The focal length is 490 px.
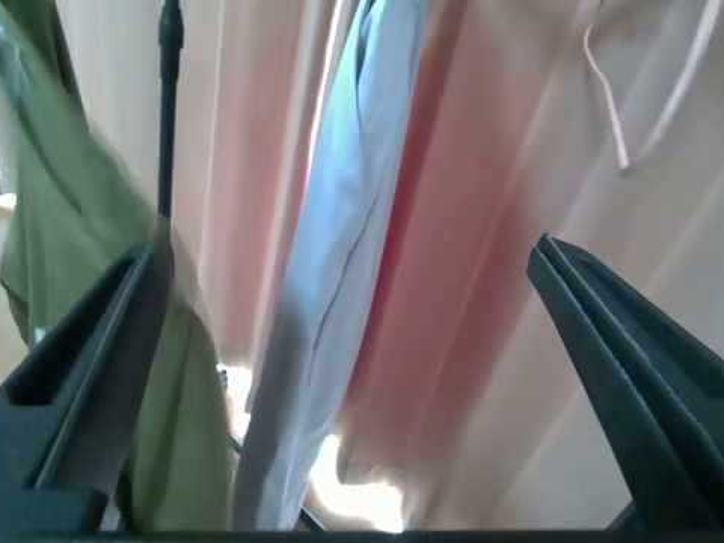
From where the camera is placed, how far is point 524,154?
0.506 metres

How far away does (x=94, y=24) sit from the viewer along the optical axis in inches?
30.09

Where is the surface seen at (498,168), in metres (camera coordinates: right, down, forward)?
(0.141, -0.108, 0.522)

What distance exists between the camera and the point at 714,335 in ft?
1.569

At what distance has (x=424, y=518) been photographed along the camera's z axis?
0.807 meters

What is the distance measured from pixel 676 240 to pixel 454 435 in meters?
0.380

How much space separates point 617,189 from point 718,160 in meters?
0.075

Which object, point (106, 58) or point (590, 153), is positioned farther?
point (106, 58)

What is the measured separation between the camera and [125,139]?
0.859 metres

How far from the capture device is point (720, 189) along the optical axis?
0.432 m

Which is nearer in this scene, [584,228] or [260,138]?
[584,228]

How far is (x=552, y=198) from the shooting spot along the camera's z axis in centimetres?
50.6

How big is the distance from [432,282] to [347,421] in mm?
341

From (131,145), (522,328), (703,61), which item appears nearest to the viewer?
(703,61)

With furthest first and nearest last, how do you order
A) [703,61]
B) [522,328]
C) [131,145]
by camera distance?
[131,145]
[522,328]
[703,61]

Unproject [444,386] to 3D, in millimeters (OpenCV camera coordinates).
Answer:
(110, 156, 673)

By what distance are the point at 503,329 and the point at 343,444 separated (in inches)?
16.06

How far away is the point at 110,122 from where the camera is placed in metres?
0.866

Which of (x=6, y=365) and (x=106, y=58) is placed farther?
(x=6, y=365)

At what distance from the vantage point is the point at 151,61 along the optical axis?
2.472 ft

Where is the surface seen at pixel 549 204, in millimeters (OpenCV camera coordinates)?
(189, -68, 511)

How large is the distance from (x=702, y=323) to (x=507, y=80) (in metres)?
0.292

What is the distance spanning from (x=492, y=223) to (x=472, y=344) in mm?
160
